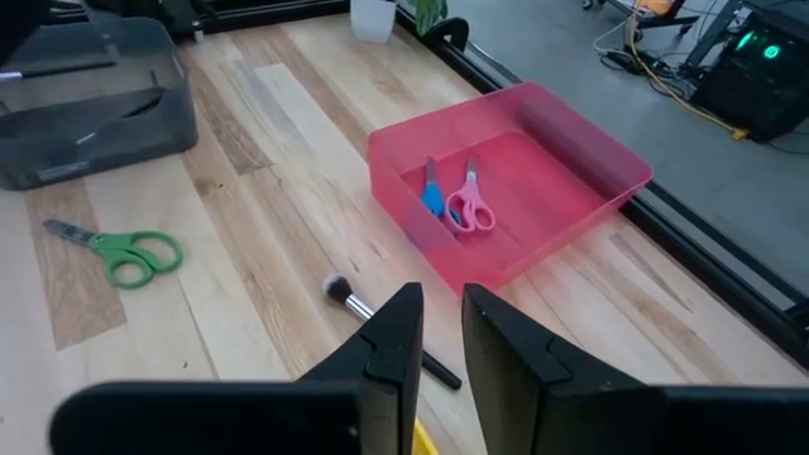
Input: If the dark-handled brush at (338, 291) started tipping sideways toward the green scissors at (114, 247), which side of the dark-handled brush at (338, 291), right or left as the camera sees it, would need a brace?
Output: left
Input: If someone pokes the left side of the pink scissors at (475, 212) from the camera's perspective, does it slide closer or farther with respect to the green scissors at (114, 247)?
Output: farther
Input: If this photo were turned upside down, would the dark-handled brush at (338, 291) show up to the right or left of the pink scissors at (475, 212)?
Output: right
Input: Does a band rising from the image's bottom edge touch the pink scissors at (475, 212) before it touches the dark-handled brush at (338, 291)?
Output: no
